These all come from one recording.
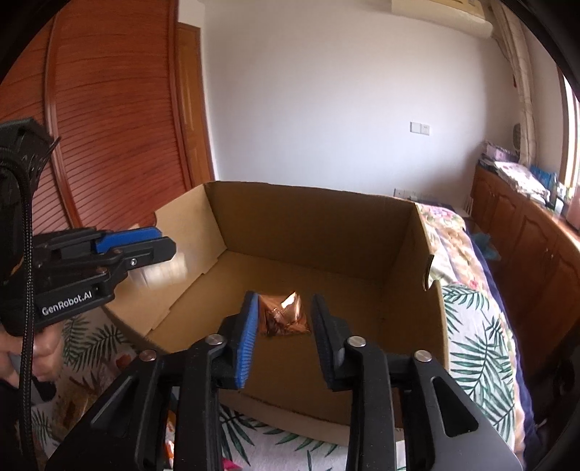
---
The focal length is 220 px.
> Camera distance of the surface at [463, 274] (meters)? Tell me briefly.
About 0.59m.
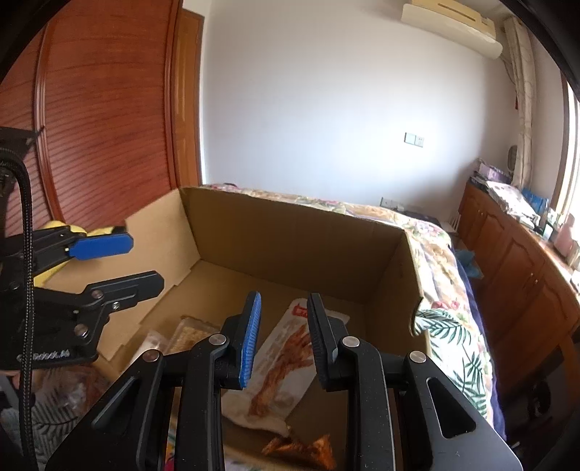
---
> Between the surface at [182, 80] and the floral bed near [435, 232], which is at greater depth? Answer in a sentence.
The surface at [182, 80] lies farther out.
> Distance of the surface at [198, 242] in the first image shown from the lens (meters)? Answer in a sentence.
It's 0.32m away.
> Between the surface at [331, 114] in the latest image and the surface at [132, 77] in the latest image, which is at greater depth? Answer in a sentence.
The surface at [331, 114] in the latest image is more distant.
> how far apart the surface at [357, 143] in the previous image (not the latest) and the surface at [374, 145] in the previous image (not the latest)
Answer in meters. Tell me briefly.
approx 0.14m
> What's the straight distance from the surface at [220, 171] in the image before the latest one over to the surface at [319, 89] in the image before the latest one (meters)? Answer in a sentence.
They're about 1.22m apart.
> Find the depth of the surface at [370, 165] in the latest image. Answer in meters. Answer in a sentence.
I'd say 1.60m.
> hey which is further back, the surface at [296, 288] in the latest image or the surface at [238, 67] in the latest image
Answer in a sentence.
I'd go with the surface at [238, 67] in the latest image.
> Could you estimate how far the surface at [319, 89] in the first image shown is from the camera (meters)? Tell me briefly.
Close to 1.42m.
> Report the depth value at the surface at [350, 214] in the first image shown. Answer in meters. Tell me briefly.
Somewhere near 0.26m.
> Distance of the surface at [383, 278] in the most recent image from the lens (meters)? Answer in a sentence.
It's roughly 0.24m from the lens.
